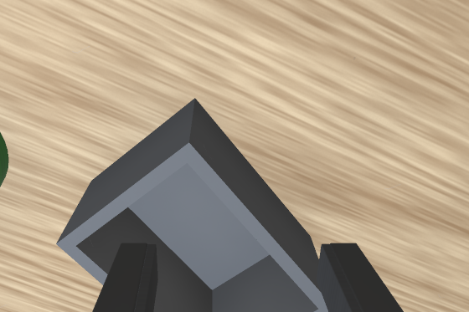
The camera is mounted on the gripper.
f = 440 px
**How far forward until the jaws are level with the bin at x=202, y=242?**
12.2 cm.

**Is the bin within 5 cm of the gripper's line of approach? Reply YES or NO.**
NO.

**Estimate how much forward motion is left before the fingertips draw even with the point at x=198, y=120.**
9.5 cm.

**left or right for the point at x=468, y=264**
Right.

